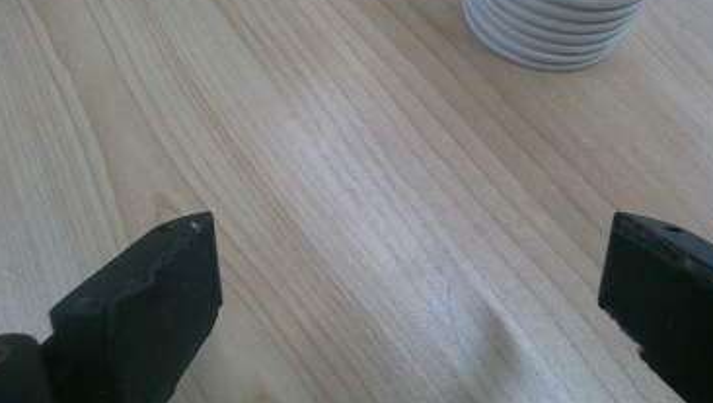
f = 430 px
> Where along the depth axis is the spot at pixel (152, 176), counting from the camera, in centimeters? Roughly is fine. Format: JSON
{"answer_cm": 15}
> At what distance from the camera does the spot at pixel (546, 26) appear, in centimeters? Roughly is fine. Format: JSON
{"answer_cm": 16}
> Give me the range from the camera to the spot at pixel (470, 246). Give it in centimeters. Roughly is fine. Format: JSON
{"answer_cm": 14}
